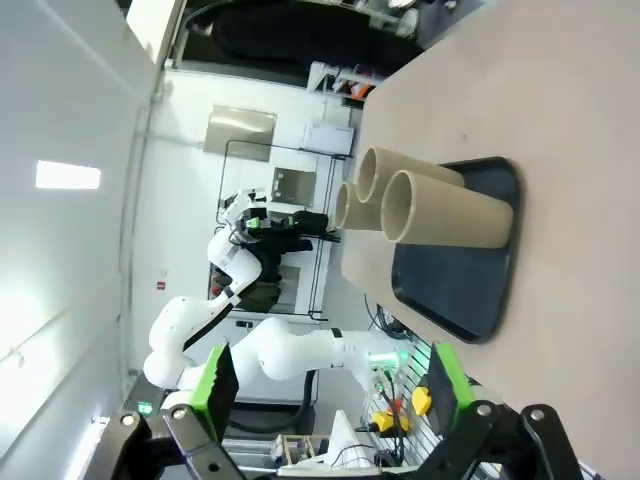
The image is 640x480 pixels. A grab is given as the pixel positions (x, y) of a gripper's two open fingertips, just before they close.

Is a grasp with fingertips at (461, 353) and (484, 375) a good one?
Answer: No

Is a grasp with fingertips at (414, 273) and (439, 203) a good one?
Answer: No

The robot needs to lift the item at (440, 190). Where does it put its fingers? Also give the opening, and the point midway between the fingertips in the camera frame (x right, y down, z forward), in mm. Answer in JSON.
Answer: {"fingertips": [[419, 249], [429, 173]], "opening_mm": 90, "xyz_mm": [120, -45, 410]}

